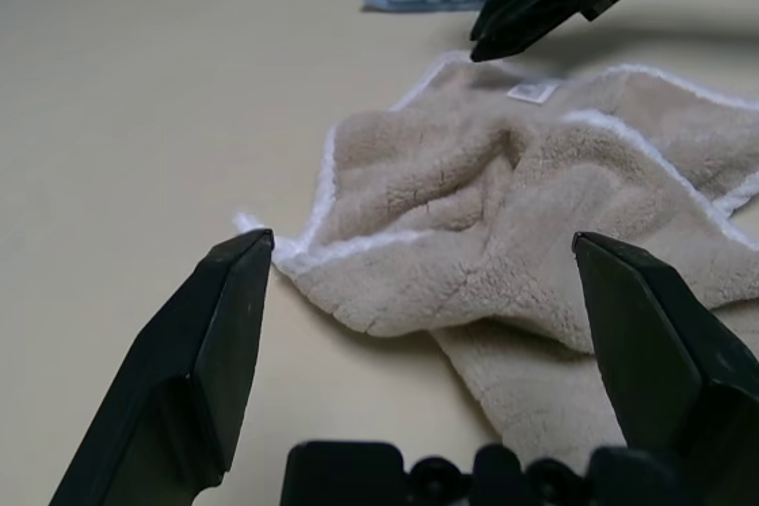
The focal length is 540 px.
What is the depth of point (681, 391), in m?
0.078
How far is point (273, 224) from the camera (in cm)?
29.6
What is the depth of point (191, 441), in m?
0.081
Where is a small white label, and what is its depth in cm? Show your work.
Location: (530, 91)
Edge pixels: (509, 96), (553, 91)
Size in the image = √((553 − 509)² + (96 − 91)²) = 44 px
True size ≈ 3.0 cm
Depth = focal length × true size ÷ size in the image = 540 × 3.0 ÷ 44 = 36.8 cm
